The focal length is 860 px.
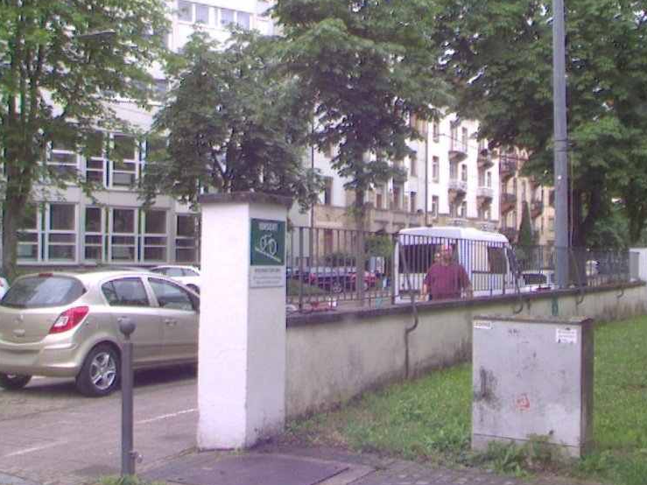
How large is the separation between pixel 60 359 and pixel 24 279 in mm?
1493

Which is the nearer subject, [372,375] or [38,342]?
[372,375]

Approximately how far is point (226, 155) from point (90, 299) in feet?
108

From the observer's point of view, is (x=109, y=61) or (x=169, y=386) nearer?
(x=169, y=386)

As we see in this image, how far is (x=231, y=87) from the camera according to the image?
41.4 metres

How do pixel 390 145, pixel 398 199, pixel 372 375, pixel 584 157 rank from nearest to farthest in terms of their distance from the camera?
pixel 372 375
pixel 390 145
pixel 584 157
pixel 398 199

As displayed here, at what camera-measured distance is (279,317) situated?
6.81 meters

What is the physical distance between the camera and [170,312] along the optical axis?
447 inches

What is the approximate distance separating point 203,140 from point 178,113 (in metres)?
2.71

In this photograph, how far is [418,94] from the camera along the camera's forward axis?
18520 mm

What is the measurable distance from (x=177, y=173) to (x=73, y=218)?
25.4 feet

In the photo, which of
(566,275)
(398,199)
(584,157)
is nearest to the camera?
(566,275)

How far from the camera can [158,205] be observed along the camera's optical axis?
45.9 m

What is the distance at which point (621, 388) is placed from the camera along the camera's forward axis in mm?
8848

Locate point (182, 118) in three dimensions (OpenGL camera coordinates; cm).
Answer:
(-631, 532, -3839)

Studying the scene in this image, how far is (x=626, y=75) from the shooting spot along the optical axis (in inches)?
1092

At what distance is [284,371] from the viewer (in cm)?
687

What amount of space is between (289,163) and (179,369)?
1064 inches

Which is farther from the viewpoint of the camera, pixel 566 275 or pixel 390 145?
pixel 390 145

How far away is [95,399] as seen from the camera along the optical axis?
10026 mm

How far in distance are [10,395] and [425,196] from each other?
6796cm

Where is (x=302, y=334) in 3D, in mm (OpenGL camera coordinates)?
(-178, -752, -7259)

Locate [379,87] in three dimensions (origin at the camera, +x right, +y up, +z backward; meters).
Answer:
(1.07, 2.85, -16.51)
